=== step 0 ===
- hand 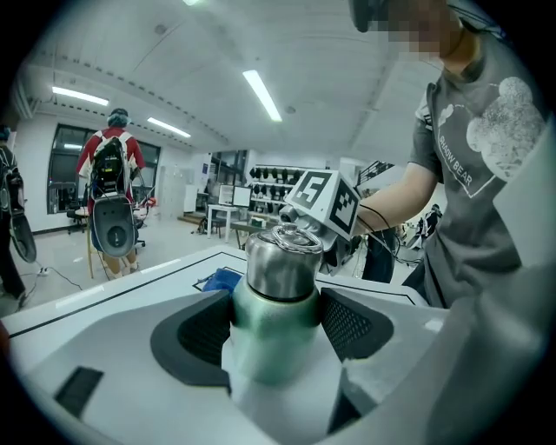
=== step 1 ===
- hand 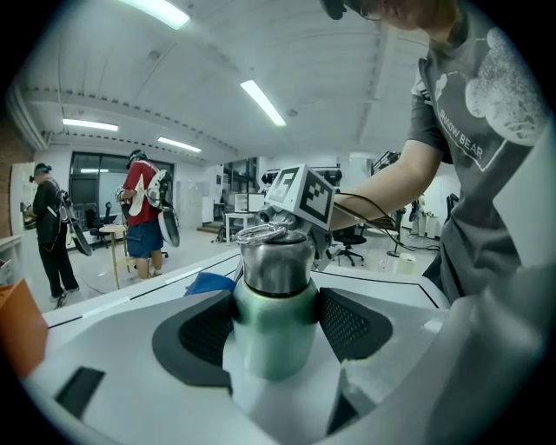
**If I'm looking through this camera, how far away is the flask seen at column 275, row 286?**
0.2 feet.

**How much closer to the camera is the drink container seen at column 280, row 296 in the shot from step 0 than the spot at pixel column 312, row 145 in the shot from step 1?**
11.7 feet.

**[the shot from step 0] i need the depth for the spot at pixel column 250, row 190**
9.3 feet.

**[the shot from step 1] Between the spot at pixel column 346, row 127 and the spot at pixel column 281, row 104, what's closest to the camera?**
The spot at pixel column 281, row 104.

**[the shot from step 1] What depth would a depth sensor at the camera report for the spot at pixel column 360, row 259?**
7.9 feet.

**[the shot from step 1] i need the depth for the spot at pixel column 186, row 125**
8.0 feet.

